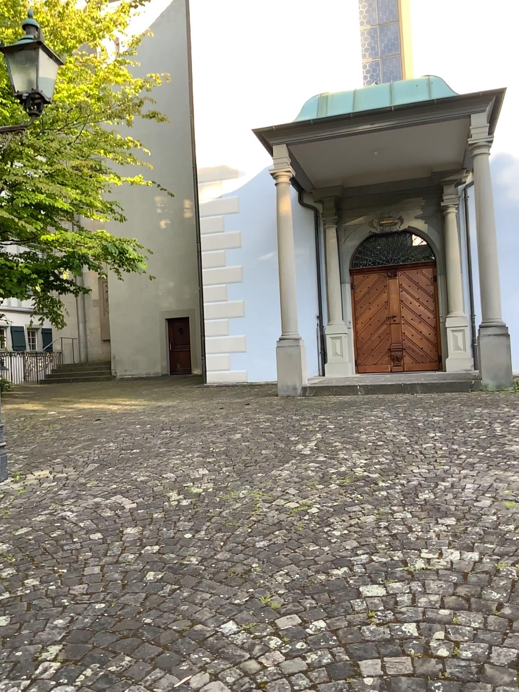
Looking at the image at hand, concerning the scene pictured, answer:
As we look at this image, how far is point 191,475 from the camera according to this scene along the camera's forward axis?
4551 millimetres

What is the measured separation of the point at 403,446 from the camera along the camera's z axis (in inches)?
189

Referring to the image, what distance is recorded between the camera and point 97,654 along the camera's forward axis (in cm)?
217

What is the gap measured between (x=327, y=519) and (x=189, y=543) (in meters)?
0.81

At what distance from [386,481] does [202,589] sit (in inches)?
69.4

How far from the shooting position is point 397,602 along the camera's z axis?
2350 mm

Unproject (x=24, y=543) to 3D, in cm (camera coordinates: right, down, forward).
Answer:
(-135, 118, 332)

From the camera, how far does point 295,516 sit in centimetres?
347

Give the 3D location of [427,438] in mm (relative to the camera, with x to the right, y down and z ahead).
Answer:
(1454, 857, 4961)

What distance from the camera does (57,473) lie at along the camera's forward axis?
4.99 m

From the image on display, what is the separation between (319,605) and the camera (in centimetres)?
238

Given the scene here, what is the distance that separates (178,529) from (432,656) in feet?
5.79

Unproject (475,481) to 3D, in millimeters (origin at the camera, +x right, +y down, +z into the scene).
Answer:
(1421, 933, 3762)

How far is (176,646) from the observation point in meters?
2.19

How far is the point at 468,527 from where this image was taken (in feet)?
10.0
